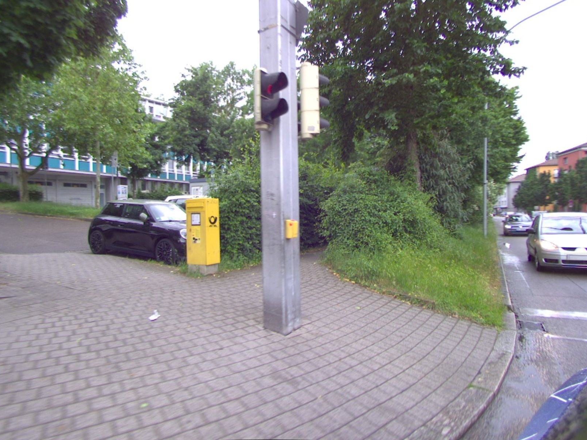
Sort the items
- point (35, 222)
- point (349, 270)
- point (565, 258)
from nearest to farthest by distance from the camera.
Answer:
1. point (349, 270)
2. point (565, 258)
3. point (35, 222)

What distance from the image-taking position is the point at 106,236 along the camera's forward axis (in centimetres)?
899

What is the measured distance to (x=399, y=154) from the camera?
11614 millimetres

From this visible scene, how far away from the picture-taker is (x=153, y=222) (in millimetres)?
8376

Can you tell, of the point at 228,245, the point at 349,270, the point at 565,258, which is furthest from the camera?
the point at 565,258

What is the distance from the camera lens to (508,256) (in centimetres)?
1206

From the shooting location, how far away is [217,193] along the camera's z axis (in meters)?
7.59

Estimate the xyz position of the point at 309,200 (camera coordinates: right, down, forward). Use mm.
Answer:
(430, -511, 9864)

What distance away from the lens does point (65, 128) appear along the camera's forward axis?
17530mm

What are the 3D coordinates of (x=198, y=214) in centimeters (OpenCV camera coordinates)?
(-176, -10, 666)

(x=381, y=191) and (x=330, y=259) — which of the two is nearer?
(x=330, y=259)

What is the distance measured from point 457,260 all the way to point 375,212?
6.81ft

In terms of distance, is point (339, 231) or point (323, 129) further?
point (339, 231)

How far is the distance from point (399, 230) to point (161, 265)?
16.6 feet

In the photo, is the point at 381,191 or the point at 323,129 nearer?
the point at 323,129

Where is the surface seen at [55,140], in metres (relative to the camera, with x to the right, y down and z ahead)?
(-14.34, -4.64, 21.08)

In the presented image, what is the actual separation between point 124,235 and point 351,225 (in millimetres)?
5469

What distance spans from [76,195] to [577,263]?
145 feet

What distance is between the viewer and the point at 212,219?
657 centimetres

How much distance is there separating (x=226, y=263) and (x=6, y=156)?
35805 millimetres

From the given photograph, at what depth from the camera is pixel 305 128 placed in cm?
449

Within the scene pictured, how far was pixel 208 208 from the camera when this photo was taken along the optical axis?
259 inches

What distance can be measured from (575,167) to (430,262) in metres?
96.0
